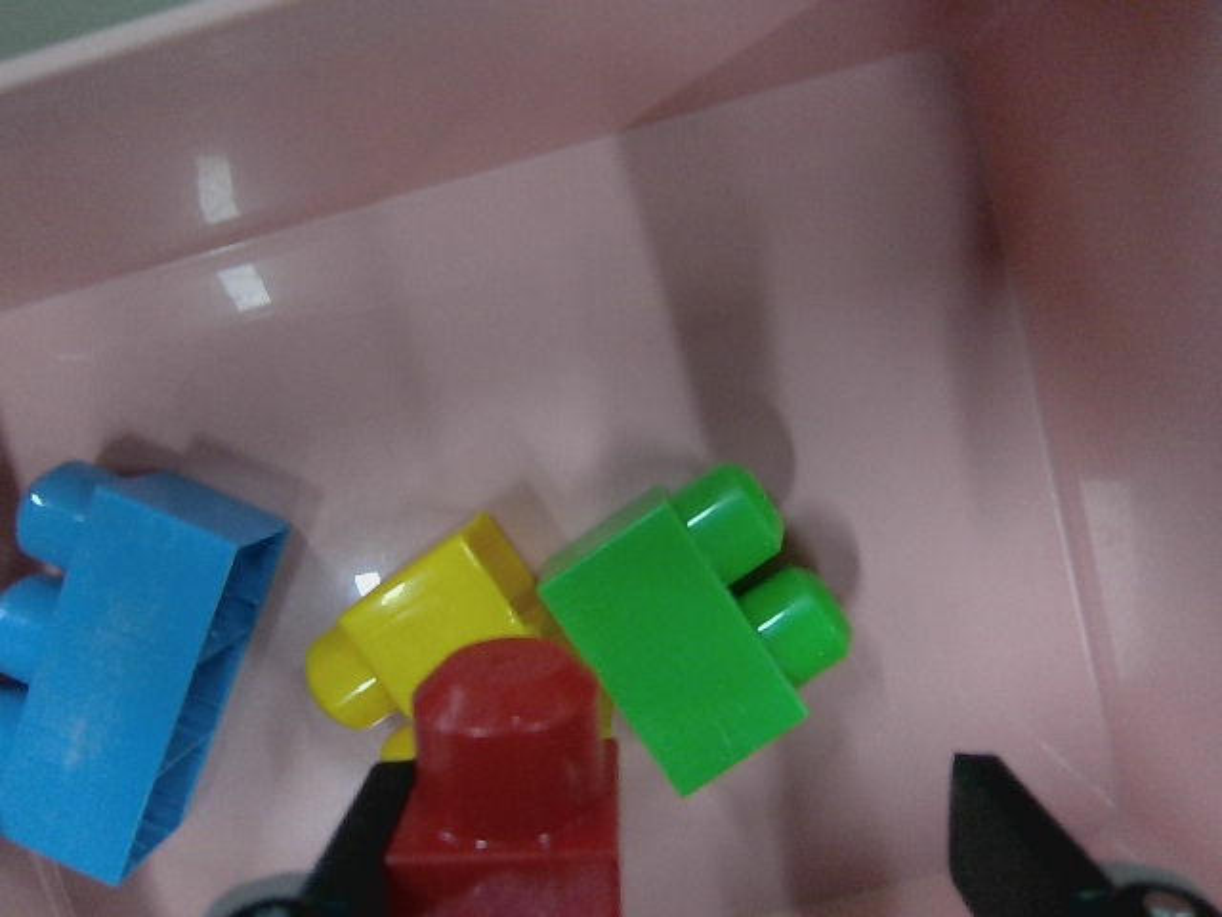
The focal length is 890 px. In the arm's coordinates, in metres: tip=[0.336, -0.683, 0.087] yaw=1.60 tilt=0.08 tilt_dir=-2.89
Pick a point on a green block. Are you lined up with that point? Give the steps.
Green block: at (701, 663)
Where the gripper would land: (669, 691)
Offset right in the image ≈ 0.008 m
Offset up in the image ≈ 0.007 m
Image right, in the arm's axes = (cos(yaw), sin(yaw)) = (cos(1.60), sin(1.60)) = (-0.029, 1.000)
Image up, in the arm's axes = (-sin(yaw), cos(yaw)) = (-1.000, -0.029)
Move = offset right * image right + offset up * image up = 0.008 * (-0.029, 1.000) + 0.007 * (-1.000, -0.029) = (-0.007, 0.008) m
Goal = tip + move = (0.336, -0.683) + (-0.007, 0.008) = (0.329, -0.675) m
Distance to move = sqrt((-0.007)^2 + 0.008^2) = 0.011 m
Lined up (within 0.02 m)? 0.011 < 0.02, so yes
